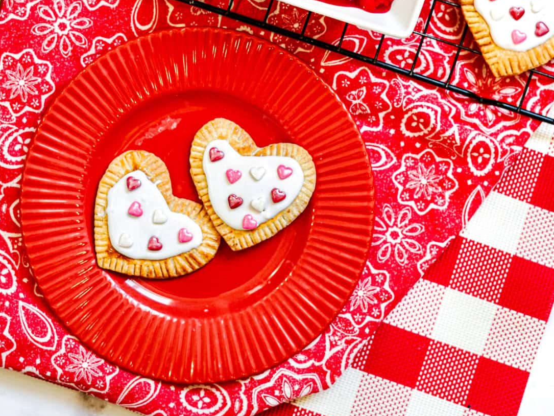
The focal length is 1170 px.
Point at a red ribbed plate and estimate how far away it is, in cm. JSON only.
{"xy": [231, 283], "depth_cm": 71.7}
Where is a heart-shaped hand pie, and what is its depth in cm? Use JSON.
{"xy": [249, 182], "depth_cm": 69.9}
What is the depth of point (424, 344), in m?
0.724
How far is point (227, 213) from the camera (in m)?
0.701
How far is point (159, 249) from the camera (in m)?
0.701
